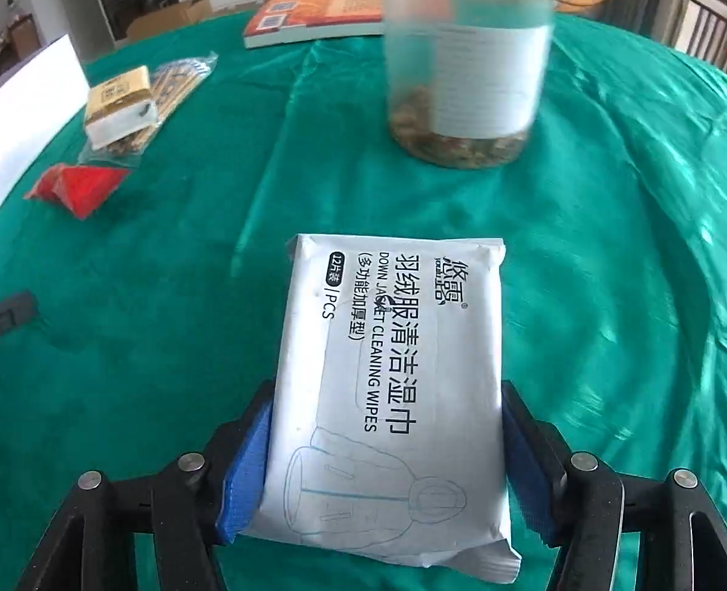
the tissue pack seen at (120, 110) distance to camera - 7.5 inches
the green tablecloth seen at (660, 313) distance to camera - 5.1 inches
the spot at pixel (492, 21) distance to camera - 4.7 inches
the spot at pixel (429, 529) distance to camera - 3.3 inches
